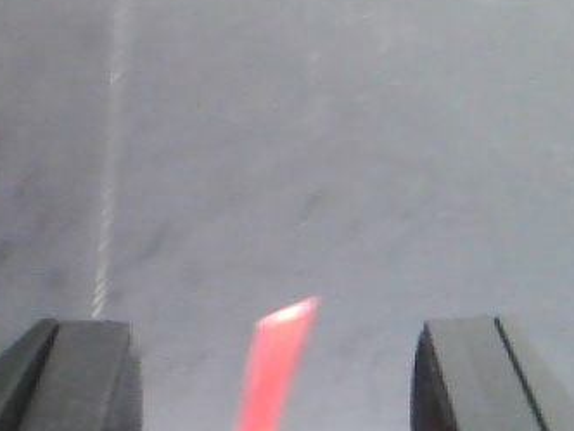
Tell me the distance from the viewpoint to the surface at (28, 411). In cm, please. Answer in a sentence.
From where the picture was taken, the surface at (28, 411) is about 9.0cm away.
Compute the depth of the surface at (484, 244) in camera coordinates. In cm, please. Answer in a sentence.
The surface at (484, 244) is at a depth of 30.6cm.
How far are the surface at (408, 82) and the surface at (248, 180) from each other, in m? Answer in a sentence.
The direct distance between the surface at (408, 82) and the surface at (248, 180) works out to 0.081m.
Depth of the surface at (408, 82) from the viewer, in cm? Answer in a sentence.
Measured from the camera, the surface at (408, 82) is 31.7cm away.
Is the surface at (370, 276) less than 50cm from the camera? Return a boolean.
true
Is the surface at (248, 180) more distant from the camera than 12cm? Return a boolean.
true
